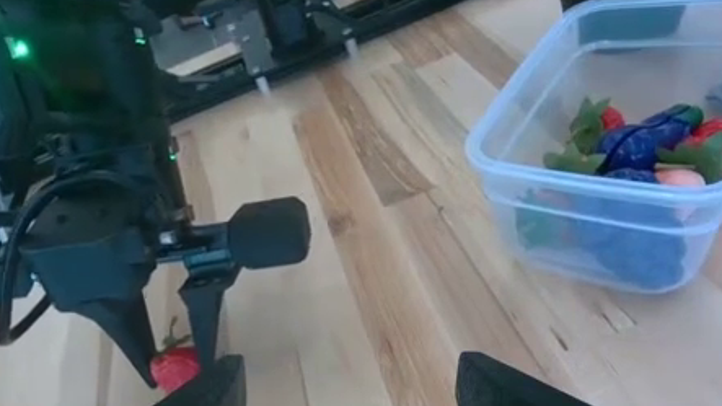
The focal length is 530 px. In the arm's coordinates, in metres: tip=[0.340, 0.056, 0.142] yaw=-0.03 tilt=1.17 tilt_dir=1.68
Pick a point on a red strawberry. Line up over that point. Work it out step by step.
Red strawberry: pixel (719, 124)
Spot straight below the gripper: below the image
Error right in the image: about 0.205 m
Error up in the image: about 0.224 m
Image right, in the arm's axes = (cos(yaw), sin(yaw)) = (cos(-0.03), sin(-0.03)) = (1.000, -0.030)
Image up, in the arm's axes = (-sin(yaw), cos(yaw)) = (0.030, 1.000)
Move = error right * image right + error up * image up = 0.205 * (1.000, -0.030) + 0.224 * (0.030, 1.000) = (0.212, 0.218) m
Target = tip + move = (0.340, 0.056) + (0.212, 0.218) = (0.552, 0.274) m
Distance to move = sqrt(0.212^2 + 0.218^2) = 0.304 m
Lined up to begin with (within 0.02 m)? 0.304 >= 0.02, so no
